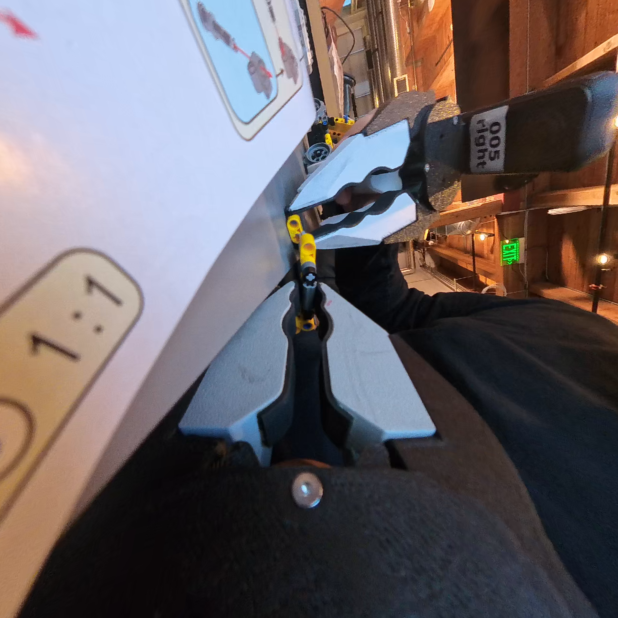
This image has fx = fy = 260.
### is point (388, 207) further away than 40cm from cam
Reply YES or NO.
NO

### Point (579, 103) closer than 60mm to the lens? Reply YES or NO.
NO

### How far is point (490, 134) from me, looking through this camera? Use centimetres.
It's roughly 18.0cm from the lens.

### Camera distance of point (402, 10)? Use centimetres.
470.5cm, roughly.

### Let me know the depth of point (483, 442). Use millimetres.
Somewhere near 62mm.

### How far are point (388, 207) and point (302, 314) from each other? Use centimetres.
I get 10.5cm.

